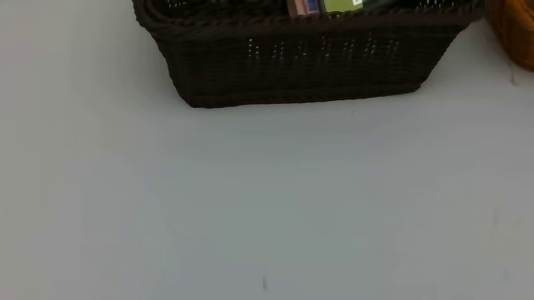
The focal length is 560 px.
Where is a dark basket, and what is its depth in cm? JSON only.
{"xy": [313, 63], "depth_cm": 48.4}
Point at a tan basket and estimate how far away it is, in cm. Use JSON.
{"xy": [517, 38], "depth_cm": 54.1}
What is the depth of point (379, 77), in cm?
50.9
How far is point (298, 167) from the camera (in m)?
0.480
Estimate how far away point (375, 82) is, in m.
0.513
